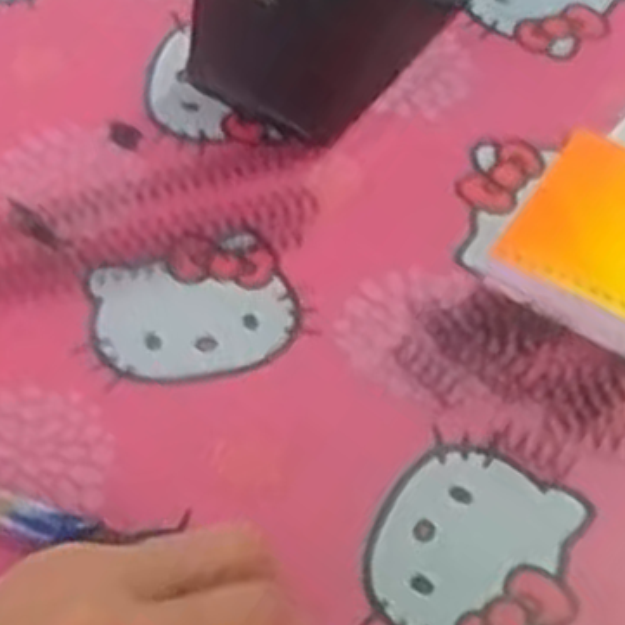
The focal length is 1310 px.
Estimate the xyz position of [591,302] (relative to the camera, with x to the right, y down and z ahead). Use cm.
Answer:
(10.9, -0.4, 51.4)

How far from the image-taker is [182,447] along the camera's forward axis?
20.13 inches

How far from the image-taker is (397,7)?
0.59 metres

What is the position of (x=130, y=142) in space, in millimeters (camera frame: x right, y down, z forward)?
(-84, -78, 601)

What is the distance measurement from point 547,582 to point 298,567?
89 mm

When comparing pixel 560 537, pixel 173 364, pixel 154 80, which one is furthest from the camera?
pixel 154 80

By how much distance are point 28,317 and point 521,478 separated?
0.697 ft

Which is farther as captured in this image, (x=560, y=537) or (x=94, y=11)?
(x=94, y=11)

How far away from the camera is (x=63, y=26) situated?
651mm

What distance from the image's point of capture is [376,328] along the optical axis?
53.6 centimetres

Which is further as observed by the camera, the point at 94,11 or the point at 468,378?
the point at 94,11

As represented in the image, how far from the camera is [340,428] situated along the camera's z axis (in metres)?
0.51

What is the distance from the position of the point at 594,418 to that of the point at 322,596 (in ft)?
0.41

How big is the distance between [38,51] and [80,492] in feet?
0.81

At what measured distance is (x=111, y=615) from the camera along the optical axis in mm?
330

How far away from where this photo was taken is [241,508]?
49.5 centimetres

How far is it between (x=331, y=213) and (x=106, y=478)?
0.504ft

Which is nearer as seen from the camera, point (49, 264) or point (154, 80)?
point (49, 264)

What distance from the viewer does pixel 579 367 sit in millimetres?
520

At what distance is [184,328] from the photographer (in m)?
0.54

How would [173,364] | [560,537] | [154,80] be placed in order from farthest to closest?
[154,80]
[173,364]
[560,537]

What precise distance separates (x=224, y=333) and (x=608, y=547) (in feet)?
0.57

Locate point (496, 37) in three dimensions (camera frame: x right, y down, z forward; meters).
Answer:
(0.089, -0.134, 0.636)
